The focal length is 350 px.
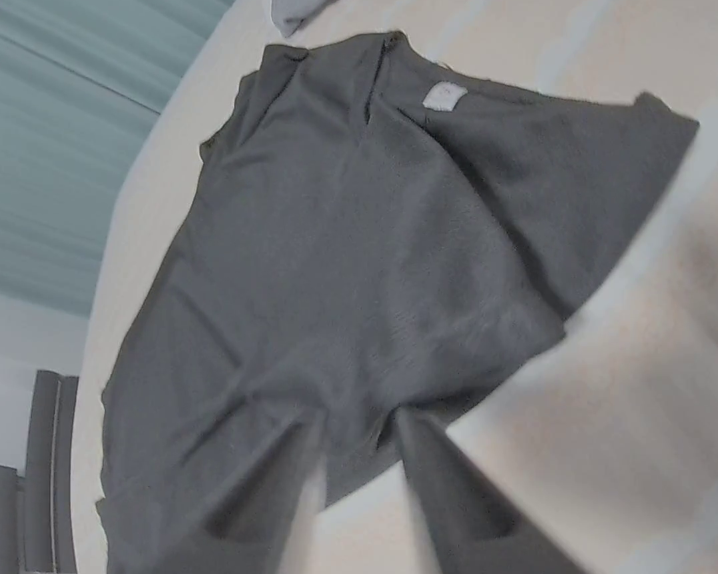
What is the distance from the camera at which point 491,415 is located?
0.362ft

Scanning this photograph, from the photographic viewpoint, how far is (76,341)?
2013 mm

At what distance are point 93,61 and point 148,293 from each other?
1.446 meters

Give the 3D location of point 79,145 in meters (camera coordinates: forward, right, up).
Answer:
(1.278, -1.358, 0.639)

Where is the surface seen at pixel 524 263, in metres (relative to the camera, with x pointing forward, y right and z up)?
(0.108, 0.055, 0.007)

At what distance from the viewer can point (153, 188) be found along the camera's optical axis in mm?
659

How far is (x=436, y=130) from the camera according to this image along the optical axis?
0.139 meters

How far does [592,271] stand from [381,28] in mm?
233

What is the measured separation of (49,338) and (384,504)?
8.966 feet

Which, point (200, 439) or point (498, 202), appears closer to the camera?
point (498, 202)

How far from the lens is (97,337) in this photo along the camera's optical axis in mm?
699

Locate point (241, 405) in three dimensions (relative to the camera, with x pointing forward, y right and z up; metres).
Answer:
(0.198, -0.069, -0.071)

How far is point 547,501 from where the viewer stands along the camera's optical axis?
0.092 m

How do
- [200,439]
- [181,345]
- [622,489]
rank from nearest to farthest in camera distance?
[622,489]
[200,439]
[181,345]

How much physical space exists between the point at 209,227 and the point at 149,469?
24.0cm

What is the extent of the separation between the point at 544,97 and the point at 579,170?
0.047 m

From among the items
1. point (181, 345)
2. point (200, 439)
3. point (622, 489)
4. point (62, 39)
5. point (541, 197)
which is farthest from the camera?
point (62, 39)

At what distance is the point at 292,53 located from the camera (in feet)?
0.900

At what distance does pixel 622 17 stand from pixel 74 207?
219.1 centimetres

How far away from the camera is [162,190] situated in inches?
22.36

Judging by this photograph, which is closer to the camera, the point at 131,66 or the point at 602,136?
the point at 602,136

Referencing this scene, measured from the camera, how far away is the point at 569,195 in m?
0.102
